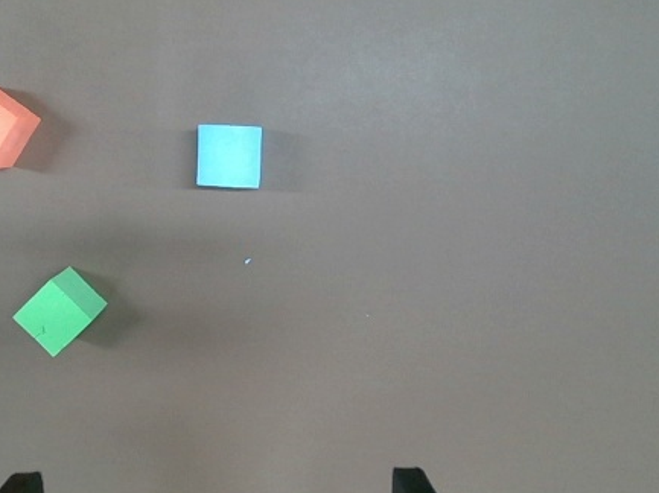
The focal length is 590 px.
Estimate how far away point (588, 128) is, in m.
0.609
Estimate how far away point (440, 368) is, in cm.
66.8
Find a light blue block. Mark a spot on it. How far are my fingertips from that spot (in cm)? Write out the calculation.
Where the fingertips would meet: pixel (218, 479), depth ~ 16.4 cm
Light blue block: pixel (229, 149), depth ~ 56.6 cm
Ahead = object depth - fingertip depth = 56.6 - 16.4 = 40.2 cm
Right of the fingertips ~ -1.7 cm
Down from the fingertips ~ -17.1 cm
Total distance = sqrt(ahead**2 + right**2 + down**2) = sqrt(40.2**2 + (-1.7)**2 + (-17.1)**2) = 43.7 cm
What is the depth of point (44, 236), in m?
0.648
